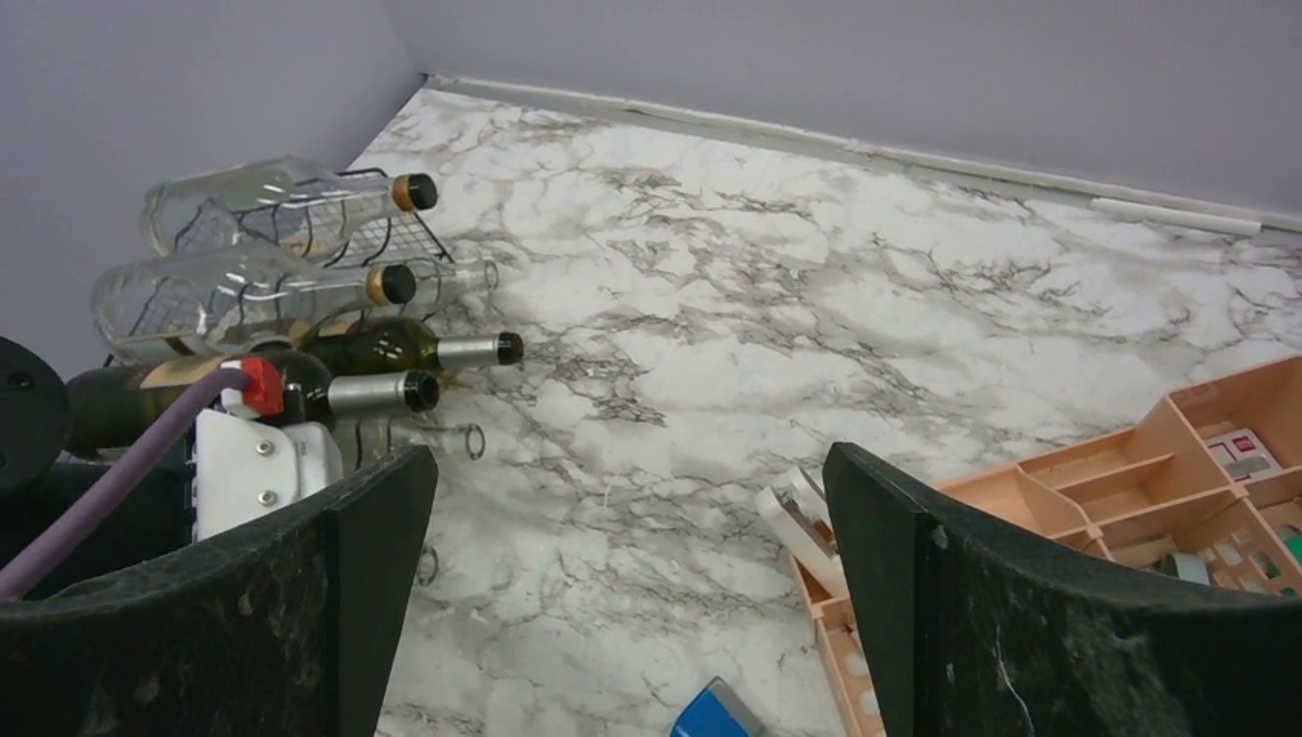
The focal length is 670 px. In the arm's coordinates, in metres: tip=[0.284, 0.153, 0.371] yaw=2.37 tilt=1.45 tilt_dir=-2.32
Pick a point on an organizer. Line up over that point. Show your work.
Organizer: pixel (1141, 492)
Spot straight below the gripper: (758, 688)
Gap right in the picture ≈ 0.261 m
Gap up in the picture ≈ 0.103 m
Picture right, in the arm's axes = (cos(yaw), sin(yaw)) = (cos(2.37), sin(2.37)) = (-0.717, 0.697)
Picture up, in the arm's axes = (-sin(yaw), cos(yaw)) = (-0.697, -0.717)
Move = gap right · picture right + gap up · picture up = 0.261 · (-0.717, 0.697) + 0.103 · (-0.697, -0.717) = (-0.259, 0.108) m
Target = tip + move = (0.284, 0.153) + (-0.259, 0.108) = (0.025, 0.261) m
Distance to move = √((-0.259)² + 0.108²) = 0.281 m
Lined up before the move (within 0.02 m)? 0.281 ≥ 0.02, so no
